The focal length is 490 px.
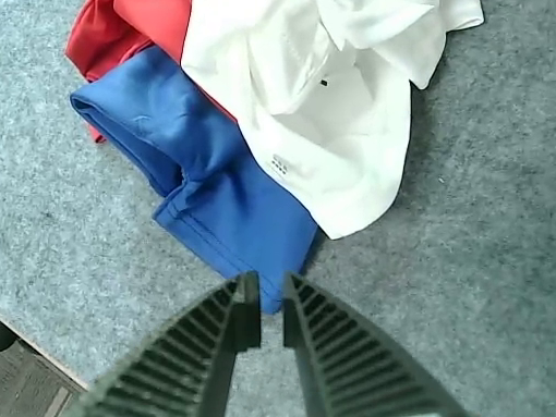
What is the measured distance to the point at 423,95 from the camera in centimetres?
28.6

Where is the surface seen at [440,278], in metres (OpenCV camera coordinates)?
(0.090, 0.039, 0.271)

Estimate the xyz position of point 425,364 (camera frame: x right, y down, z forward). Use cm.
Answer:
(8.0, 8.5, 26.7)

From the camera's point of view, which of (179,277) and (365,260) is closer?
(365,260)

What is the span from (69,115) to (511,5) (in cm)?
29.6

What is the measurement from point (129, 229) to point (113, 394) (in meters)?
0.252

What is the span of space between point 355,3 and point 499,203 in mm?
136

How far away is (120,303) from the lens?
324 millimetres

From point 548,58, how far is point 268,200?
6.93 inches

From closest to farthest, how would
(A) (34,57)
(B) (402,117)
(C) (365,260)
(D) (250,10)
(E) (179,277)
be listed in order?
(D) (250,10) < (B) (402,117) < (C) (365,260) < (E) (179,277) < (A) (34,57)

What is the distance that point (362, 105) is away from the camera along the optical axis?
0.887 ft

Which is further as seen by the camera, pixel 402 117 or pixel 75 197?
pixel 75 197

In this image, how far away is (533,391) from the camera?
0.251m

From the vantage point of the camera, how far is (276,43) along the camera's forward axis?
20.1 cm

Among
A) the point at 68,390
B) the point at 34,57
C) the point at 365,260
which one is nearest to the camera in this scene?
the point at 365,260

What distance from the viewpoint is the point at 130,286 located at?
324mm

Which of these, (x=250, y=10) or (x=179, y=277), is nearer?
(x=250, y=10)

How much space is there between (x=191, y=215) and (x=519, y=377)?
8.07 inches

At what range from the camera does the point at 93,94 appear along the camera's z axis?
0.830 feet

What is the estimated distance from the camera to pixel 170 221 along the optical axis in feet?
1.004

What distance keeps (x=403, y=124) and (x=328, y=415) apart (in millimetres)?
195

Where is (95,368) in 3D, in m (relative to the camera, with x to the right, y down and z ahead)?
(-0.118, 0.103, 0.323)

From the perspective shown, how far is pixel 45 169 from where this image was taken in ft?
1.158
